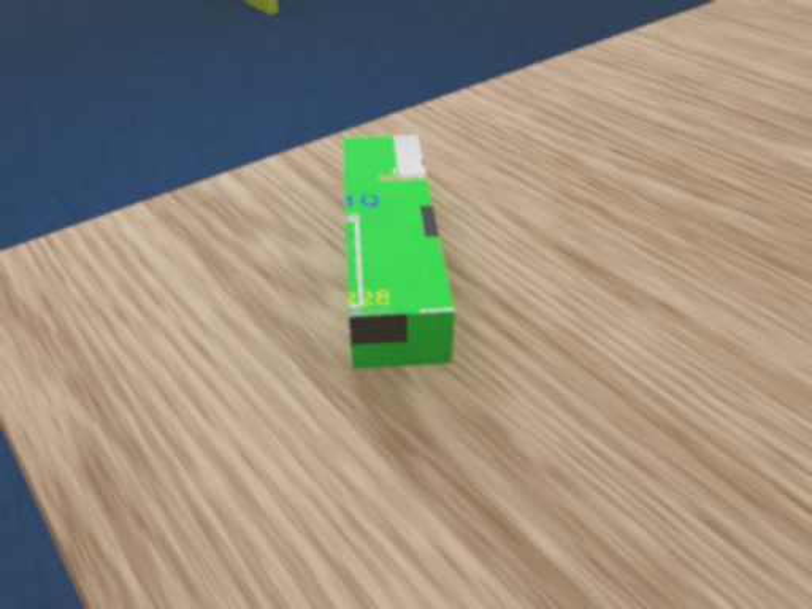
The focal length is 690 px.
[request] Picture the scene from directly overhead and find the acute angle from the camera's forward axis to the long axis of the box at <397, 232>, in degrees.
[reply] 5
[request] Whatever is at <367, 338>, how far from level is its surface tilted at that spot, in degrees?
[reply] 90
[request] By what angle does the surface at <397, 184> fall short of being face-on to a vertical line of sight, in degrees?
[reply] 0
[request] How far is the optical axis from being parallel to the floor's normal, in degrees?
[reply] 49
